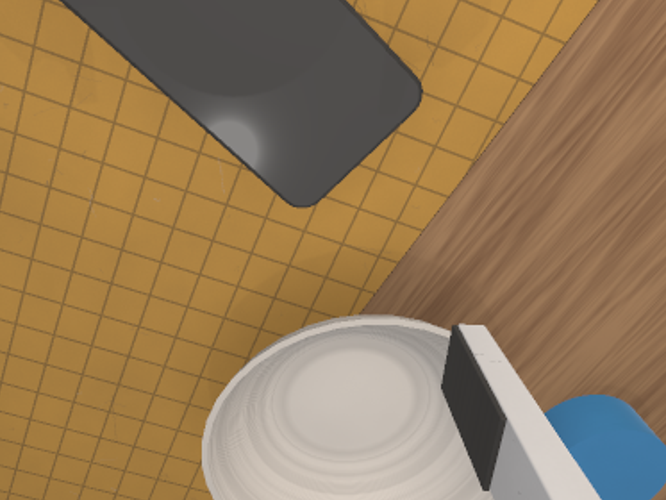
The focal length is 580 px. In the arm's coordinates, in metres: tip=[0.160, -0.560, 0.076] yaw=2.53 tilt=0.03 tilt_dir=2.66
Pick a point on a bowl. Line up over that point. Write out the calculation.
Bowl: at (343, 445)
Spot straight below the gripper: (228, 173)
Gap right in the picture: about 0.062 m
Gap up in the picture: about -0.152 m
Picture right, in the arm's axes = (cos(yaw), sin(yaw)) = (cos(2.53), sin(2.53)) = (-0.819, 0.574)
Picture up, in the arm's axes = (-sin(yaw), cos(yaw)) = (-0.574, -0.819)
Move = gap right * picture right + gap up * picture up = 0.062 * (-0.819, 0.574) + (-0.152) * (-0.574, -0.819) = (0.036, 0.160) m
New position = tip + move = (0.160, -0.560) + (0.036, 0.160) = (0.196, -0.400) m
Distance to move = sqrt(0.036^2 + 0.160^2) = 0.164 m
Lined up before the move (within 0.02 m)? 0.164 >= 0.02, so no
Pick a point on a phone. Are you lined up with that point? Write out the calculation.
Phone: at (215, 2)
Spot straight below the gripper: (228, 173)
Gap right in the picture: about -0.004 m
Gap up in the picture: about 0.070 m
Picture right, in the arm's axes = (cos(yaw), sin(yaw)) = (cos(2.53), sin(2.53)) = (-0.819, 0.574)
Picture up, in the arm's axes = (-sin(yaw), cos(yaw)) = (-0.574, -0.819)
Move = gap right * picture right + gap up * picture up = -0.004 * (-0.819, 0.574) + 0.070 * (-0.574, -0.819) = (-0.037, -0.060) m
New position = tip + move = (0.160, -0.560) + (-0.037, -0.060) = (0.123, -0.620) m
Distance to move = sqrt((-0.037)^2 + (-0.060)^2) = 0.070 m
Lined up (within 0.02 m)? 0.070 >= 0.02, so no
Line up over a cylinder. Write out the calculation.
Cylinder: at (613, 449)
Spot straight below the gripper: (228, 173)
Gap right in the picture: about 0.191 m
Gap up in the picture: about -0.133 m
Picture right, in the arm's axes = (cos(yaw), sin(yaw)) = (cos(2.53), sin(2.53)) = (-0.819, 0.574)
Picture up, in the arm's axes = (-sin(yaw), cos(yaw)) = (-0.574, -0.819)
Move = gap right * picture right + gap up * picture up = 0.191 * (-0.819, 0.574) + (-0.133) * (-0.574, -0.819) = (-0.080, 0.219) m
New position = tip + move = (0.160, -0.560) + (-0.080, 0.219) = (0.080, -0.341) m
Distance to move = sqrt((-0.080)^2 + 0.219^2) = 0.233 m
Lined up before the move (within 0.02 m)? 0.233 >= 0.02, so no
